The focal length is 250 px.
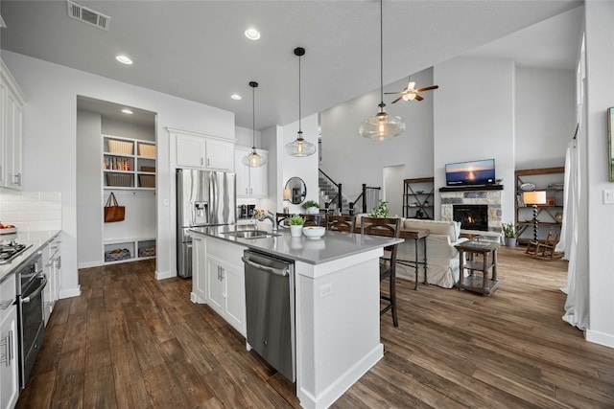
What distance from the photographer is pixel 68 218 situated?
3.32 meters

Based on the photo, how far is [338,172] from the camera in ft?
35.3

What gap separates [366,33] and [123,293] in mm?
4468

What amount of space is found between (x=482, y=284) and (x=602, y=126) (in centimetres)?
208

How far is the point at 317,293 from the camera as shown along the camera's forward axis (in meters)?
1.47

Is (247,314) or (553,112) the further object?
(553,112)

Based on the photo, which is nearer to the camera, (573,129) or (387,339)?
(387,339)

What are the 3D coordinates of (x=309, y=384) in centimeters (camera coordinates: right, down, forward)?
(1, 109, 149)

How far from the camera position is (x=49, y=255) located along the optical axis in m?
2.62

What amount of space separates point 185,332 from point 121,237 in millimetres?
3845

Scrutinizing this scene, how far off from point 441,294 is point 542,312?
97 centimetres

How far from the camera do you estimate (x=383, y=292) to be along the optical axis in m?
3.36

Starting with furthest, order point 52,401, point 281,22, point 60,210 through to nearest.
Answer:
point 60,210 > point 281,22 > point 52,401

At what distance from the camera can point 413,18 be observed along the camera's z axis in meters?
2.48

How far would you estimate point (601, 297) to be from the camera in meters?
2.12

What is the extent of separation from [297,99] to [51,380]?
452 cm

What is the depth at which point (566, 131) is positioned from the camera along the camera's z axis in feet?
20.2

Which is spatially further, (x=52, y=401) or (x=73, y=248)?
(x=73, y=248)

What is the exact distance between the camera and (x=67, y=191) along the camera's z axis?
10.9ft

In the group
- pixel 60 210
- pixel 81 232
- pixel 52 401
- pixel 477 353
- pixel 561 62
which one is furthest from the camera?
pixel 561 62

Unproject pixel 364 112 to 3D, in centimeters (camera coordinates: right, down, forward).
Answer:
(230, -371, 999)

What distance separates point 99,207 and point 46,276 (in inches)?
112

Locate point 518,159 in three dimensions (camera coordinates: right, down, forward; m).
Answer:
(5.77, -1.23, 6.77)
